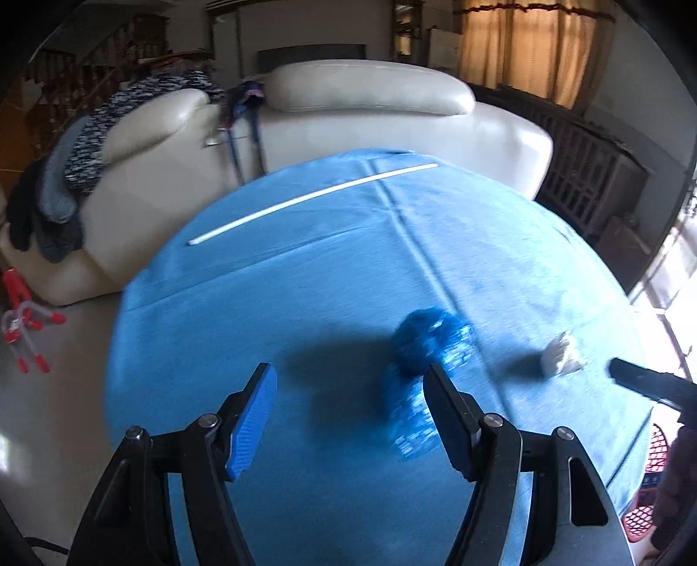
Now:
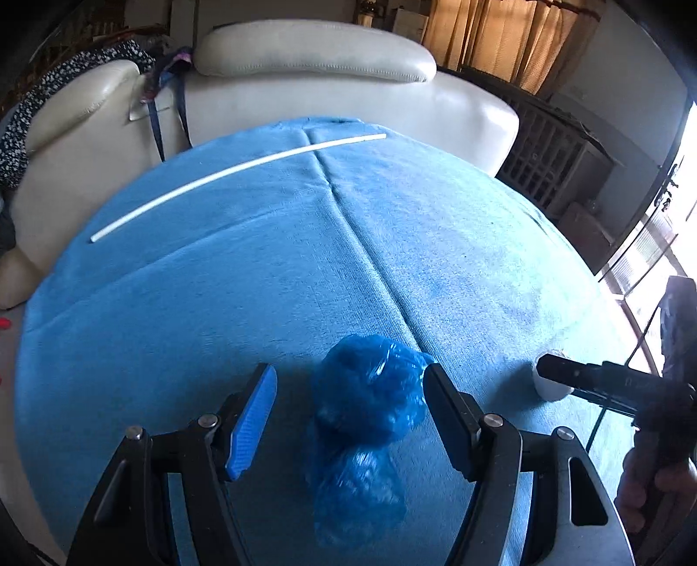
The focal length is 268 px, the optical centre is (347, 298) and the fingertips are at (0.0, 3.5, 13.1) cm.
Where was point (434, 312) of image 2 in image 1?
[475, 304]
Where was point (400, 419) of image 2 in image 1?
[451, 361]
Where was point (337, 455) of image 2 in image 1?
[407, 385]
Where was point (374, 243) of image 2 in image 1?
[431, 254]
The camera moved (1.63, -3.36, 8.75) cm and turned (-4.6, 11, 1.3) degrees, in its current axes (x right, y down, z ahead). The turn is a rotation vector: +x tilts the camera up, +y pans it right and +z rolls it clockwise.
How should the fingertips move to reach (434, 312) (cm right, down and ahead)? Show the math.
Same point in image 1: (475, 304)
Lens distortion: small
Without the rotation = (475, 304) rotated by (4.6, -11, -1.3) degrees = (416, 281)
Parallax in y = 281 - 312 = -31 px
Pixels from centre = 281 - 298 = -17 px
Depth = (focal length * move down - pixels from centre * move ahead) / parallax = (268 * (-3.36) - (-17) * 8.75) / (-31) = (-900.48 - (-148.75)) / (-31) = -751.73 / (-31) = 24.2 cm
Right of the camera ~ 8.2 cm
Down from the camera ~ 1.3 cm
From the fingertips = (right, down, depth) - fingertips = (8.2, 1.3, 24.2) - (0.0, 3.5, 13.1) = (8.2, -2.2, 11.1) cm
Between the fingers? no
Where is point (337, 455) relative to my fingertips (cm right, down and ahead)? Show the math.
Same point in image 1: (407, 385)
Lens distortion: too large to triangulate
Depth ~ 12.0 cm
Right of the camera ~ -0.5 cm
Down from the camera ~ 8.0 cm
From the fingertips = (right, down, depth) - fingertips = (-0.5, 8.0, 12.0) - (0.0, 3.5, 13.1) = (-0.5, 4.5, -1.1) cm
Between the fingers? no
